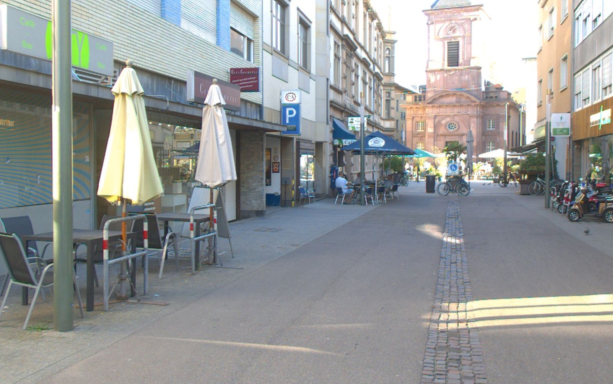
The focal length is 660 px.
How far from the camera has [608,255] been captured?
12.2 meters

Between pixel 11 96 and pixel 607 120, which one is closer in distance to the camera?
pixel 11 96

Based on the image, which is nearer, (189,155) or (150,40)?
(150,40)

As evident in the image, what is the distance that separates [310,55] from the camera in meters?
28.3

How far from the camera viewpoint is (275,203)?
1010 inches

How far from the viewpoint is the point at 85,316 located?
270 inches

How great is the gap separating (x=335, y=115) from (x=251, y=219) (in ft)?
50.4

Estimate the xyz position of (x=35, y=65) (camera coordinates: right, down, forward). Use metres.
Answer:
(-3.89, -1.73, 9.51)

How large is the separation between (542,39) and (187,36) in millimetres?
31961

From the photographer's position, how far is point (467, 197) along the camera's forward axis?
112 feet

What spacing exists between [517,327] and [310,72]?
2242 cm

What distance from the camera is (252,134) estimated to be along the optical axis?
2073 cm

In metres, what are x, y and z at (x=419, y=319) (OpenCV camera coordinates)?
(1.20, 1.29, 7.05)

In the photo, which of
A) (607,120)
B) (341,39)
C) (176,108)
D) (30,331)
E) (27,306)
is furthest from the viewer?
(341,39)

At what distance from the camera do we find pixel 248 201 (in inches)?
821

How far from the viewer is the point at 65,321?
6318 millimetres

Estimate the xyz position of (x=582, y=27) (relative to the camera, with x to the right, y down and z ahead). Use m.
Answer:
(11.89, -6.76, 28.32)

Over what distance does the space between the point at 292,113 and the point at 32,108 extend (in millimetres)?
14186

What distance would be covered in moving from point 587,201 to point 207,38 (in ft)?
39.5

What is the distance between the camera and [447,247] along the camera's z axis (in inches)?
556

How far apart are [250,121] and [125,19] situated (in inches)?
220

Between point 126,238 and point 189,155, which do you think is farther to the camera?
point 189,155

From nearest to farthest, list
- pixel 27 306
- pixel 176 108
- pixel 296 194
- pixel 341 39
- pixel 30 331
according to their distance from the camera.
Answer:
1. pixel 30 331
2. pixel 27 306
3. pixel 176 108
4. pixel 296 194
5. pixel 341 39
